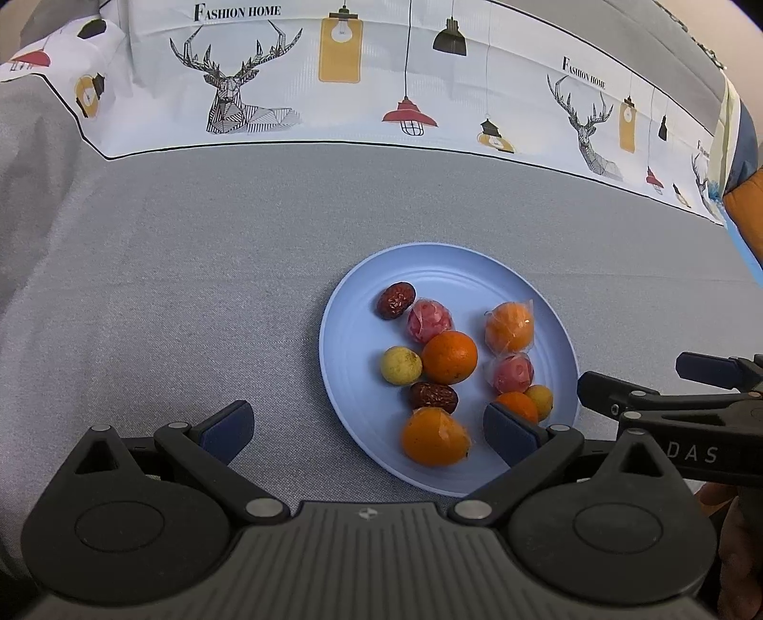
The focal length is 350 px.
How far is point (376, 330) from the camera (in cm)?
26.0
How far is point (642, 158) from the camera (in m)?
0.57
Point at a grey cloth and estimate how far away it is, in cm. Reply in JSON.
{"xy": [168, 287], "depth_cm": 25.1}
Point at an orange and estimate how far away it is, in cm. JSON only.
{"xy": [448, 356], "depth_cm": 22.5}
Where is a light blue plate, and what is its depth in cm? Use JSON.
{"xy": [457, 276], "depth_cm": 29.5}
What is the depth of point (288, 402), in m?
0.22
